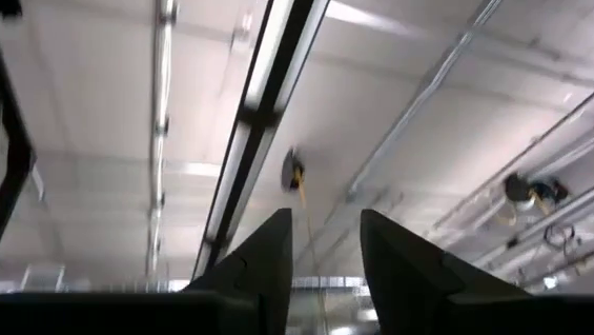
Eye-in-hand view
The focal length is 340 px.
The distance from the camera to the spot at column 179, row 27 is 99.9 cm.
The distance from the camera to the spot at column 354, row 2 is 103.5 cm.
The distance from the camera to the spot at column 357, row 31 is 110.9 cm.
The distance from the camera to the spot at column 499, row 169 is 186.7 cm.
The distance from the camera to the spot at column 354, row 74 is 123.7 cm.
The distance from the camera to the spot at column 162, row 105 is 120.5 cm.
